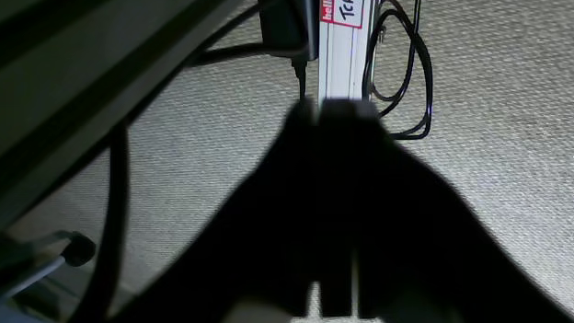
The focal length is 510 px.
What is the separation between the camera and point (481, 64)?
24.31 inches

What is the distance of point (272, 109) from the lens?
2.614 feet

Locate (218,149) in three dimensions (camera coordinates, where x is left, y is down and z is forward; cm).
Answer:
(11.4, -2.1, 88.8)

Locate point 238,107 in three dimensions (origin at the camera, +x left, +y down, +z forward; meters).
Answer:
(0.073, -0.086, 0.816)

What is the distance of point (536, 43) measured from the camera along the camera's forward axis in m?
0.578

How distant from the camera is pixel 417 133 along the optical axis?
2.338ft

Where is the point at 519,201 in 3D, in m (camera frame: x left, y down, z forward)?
(-0.346, 0.060, 0.714)

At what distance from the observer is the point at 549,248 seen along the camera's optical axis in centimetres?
74.5

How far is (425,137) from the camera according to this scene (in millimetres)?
708

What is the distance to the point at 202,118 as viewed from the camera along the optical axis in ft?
2.803

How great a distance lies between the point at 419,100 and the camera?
0.680 metres

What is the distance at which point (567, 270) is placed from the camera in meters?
0.758
